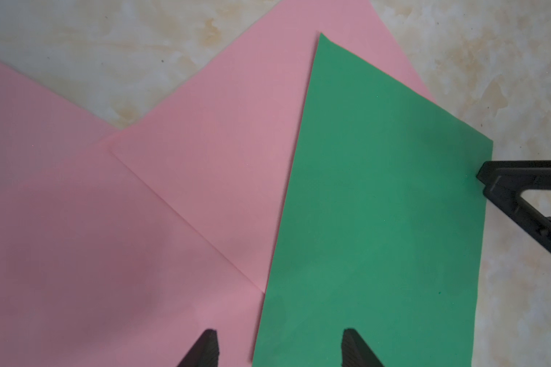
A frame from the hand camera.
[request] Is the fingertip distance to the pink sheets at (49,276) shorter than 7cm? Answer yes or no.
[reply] no
